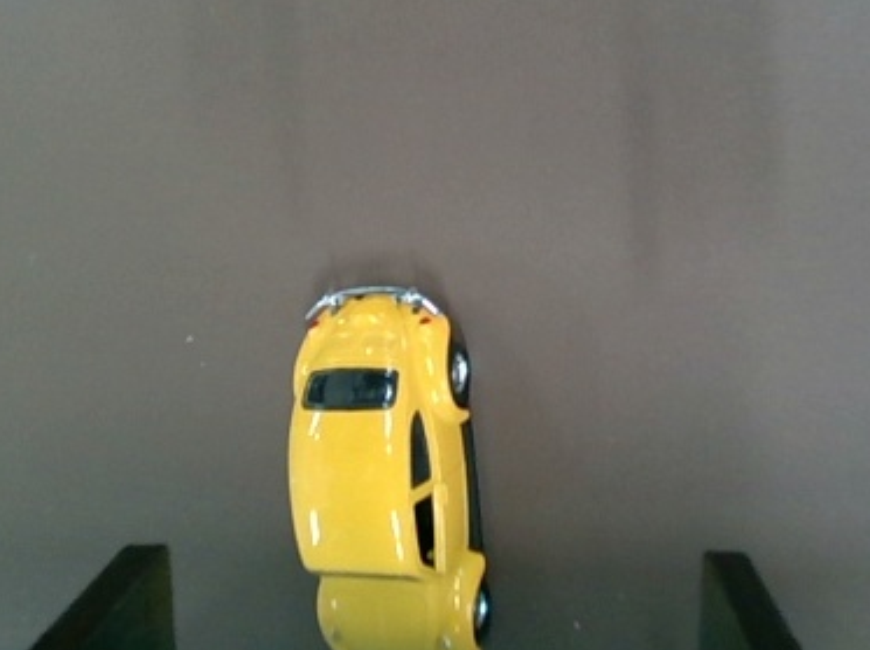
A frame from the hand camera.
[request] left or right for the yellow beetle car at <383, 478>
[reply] Left
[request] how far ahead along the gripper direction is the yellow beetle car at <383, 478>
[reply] 2.2 inches
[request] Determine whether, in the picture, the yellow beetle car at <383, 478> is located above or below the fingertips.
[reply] Above
